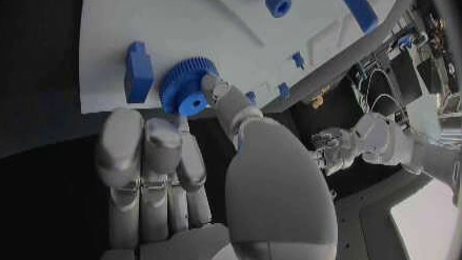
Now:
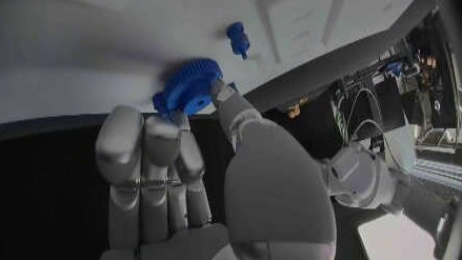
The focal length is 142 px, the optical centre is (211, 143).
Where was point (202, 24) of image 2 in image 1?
[284, 55]
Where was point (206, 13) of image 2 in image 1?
[288, 50]
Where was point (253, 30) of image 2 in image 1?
[302, 53]
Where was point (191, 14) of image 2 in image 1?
[283, 51]
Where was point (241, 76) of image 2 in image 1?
[289, 77]
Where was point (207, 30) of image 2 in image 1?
[285, 57]
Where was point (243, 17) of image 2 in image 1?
[300, 49]
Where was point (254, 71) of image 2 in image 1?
[297, 73]
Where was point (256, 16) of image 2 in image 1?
[305, 47]
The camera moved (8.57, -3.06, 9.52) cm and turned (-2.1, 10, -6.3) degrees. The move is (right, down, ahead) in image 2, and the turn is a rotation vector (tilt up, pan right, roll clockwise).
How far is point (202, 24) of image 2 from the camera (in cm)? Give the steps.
Match in image 1: (284, 55)
Lens distortion: too large to triangulate
Depth ~ 8.0 cm
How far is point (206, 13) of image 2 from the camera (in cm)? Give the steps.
Match in image 1: (288, 50)
Lens distortion: too large to triangulate
Depth ~ 7.2 cm
